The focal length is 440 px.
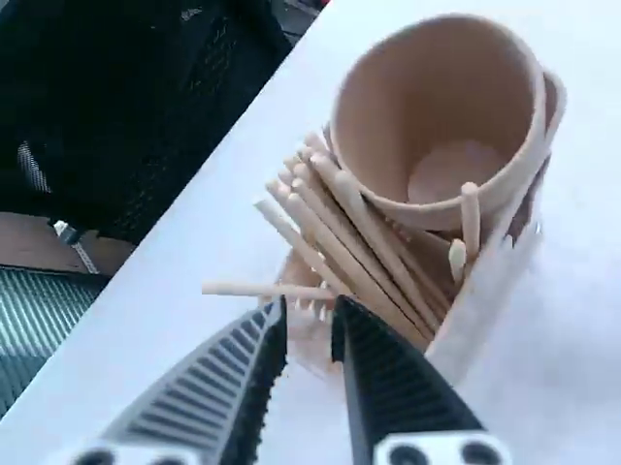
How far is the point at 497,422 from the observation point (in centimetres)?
26.7

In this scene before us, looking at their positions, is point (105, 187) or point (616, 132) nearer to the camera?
point (616, 132)

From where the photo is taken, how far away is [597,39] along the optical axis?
29.3 cm

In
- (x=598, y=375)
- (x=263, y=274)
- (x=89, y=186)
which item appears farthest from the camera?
(x=89, y=186)

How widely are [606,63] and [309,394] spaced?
0.983ft

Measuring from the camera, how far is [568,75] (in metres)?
0.29

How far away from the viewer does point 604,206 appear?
272 millimetres

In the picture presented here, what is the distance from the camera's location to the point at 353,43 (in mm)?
369

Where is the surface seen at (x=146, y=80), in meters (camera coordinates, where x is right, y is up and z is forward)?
(-0.167, 0.159, 0.478)

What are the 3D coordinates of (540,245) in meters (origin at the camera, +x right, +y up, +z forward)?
(0.151, -0.011, 0.279)

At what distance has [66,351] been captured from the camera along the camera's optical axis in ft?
1.36

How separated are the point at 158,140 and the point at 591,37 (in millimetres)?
449

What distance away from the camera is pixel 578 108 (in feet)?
0.95

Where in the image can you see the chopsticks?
(359,243)

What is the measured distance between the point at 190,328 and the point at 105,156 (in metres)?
0.25

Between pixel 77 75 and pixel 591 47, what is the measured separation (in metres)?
0.42

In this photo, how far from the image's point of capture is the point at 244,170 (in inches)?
15.07

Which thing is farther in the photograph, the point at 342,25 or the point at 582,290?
the point at 342,25
